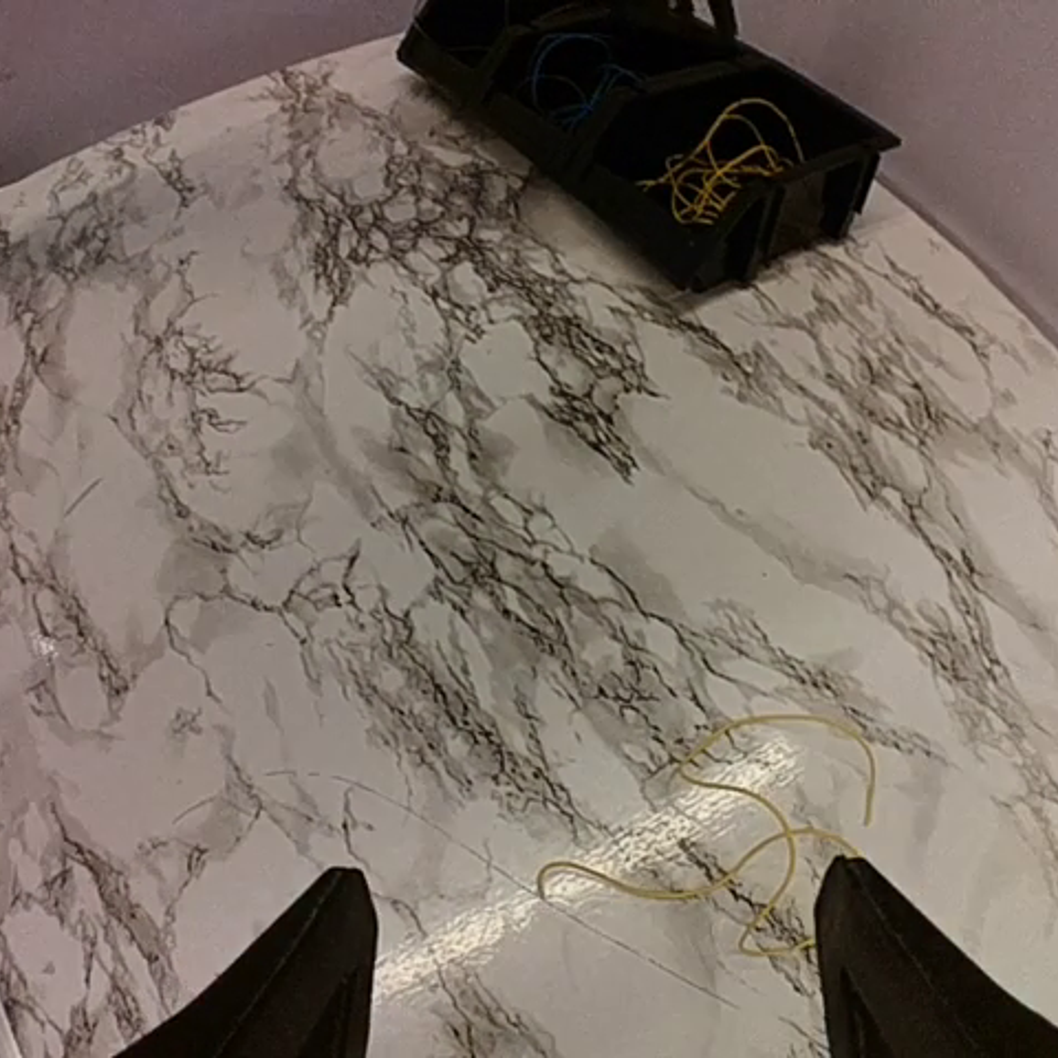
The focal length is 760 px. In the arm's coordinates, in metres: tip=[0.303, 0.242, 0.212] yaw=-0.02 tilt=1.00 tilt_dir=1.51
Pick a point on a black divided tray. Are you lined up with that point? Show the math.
Black divided tray: pixel (794, 203)
Spot straight below the gripper: (565, 926)
Error right in the image ≈ 0.133 m
Error up in the image ≈ 0.370 m
Image right, in the arm's axes = (cos(yaw), sin(yaw)) = (cos(-0.02), sin(-0.02)) = (1.000, -0.020)
Image up, in the arm's axes = (-sin(yaw), cos(yaw)) = (0.020, 1.000)
Move = error right × image right + error up × image up = 0.133 × (1.000, -0.020) + 0.370 × (0.020, 1.000) = (0.140, 0.367) m
Goal = tip + move = (0.303, 0.242) + (0.140, 0.367) = (0.443, 0.609) m
Length of the move = √(0.140² + 0.367²) = 0.393 m
Lined up (within 0.02 m)? 0.393 ≥ 0.02, so no
